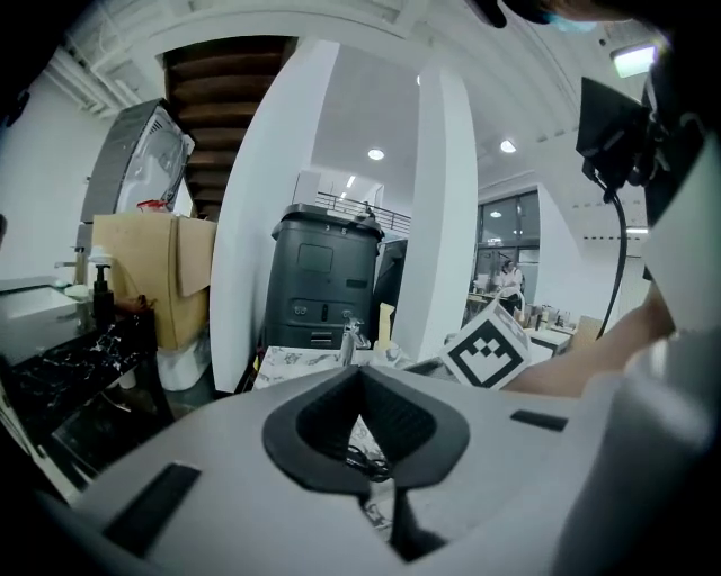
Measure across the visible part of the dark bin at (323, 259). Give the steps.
Real size ≈ 51.8 cm
Opposite edges: (271, 273), (373, 282)
Apparent size = sqrt((373 - 271)^2 + (282 - 273)^2) = 102 px
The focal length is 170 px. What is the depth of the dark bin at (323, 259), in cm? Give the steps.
Depth = focal length * real size / apparent size = 170 * 51.8 / 102 = 86.3 cm
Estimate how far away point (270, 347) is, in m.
0.46
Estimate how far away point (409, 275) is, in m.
0.77
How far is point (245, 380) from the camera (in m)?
0.82
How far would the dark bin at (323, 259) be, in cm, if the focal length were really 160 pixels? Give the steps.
Depth = focal length * real size / apparent size = 160 * 51.8 / 102 = 81.3 cm
